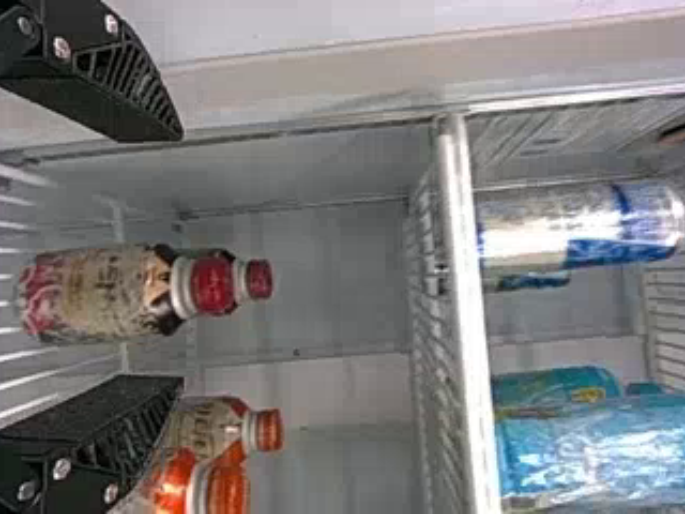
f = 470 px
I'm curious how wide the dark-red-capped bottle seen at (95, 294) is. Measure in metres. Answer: 0.060
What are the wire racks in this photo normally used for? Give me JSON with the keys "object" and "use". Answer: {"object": "wire rack", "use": "holding items up for storage while letting air pass through"}
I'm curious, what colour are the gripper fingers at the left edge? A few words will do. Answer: Black, with silver screws
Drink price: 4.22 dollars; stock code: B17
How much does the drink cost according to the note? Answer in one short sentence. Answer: The drink costs 4.22 dollars.
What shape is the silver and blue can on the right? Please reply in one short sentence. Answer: The can is shaped like a cylinder.
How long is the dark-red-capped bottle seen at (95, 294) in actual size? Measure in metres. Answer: 0.136
